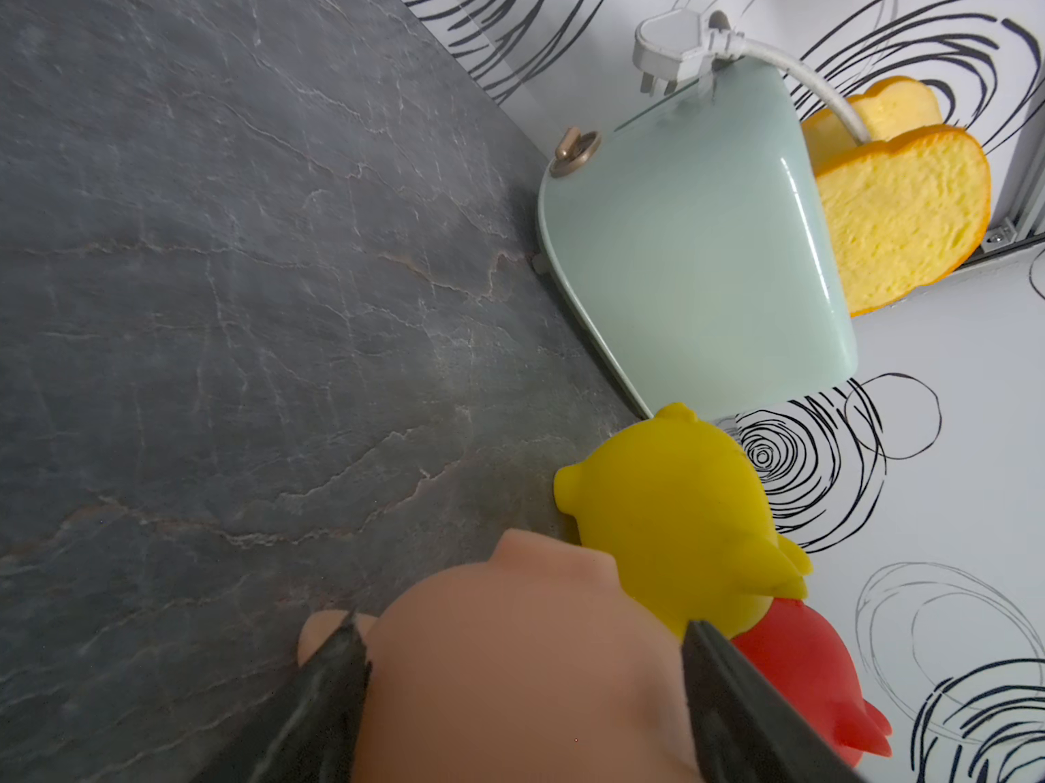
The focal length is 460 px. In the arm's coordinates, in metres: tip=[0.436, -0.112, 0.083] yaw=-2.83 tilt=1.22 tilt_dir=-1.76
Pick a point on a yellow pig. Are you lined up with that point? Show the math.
Yellow pig: pixel (671, 518)
Going straight down, the gripper lands at: (512, 638)
Offset right in the picture ≈ 0.135 m
Offset up in the picture ≈ 0.048 m
Picture right, in the arm's axes = (cos(yaw), sin(yaw)) = (cos(-2.83), sin(-2.83)) = (-0.952, -0.307)
Picture up, in the arm's axes = (-sin(yaw), cos(yaw)) = (0.307, -0.952)
Move = offset right × picture right + offset up × picture up = 0.135 × (-0.952, -0.307) + 0.048 × (0.307, -0.952) = (-0.114, -0.087) m
New position = tip + move = (0.436, -0.112) + (-0.114, -0.087) = (0.322, -0.199) m
Length of the move = √((-0.114)² + (-0.087)²) = 0.143 m
Lined up (within 0.02 m)? 0.143 ≥ 0.02, so no
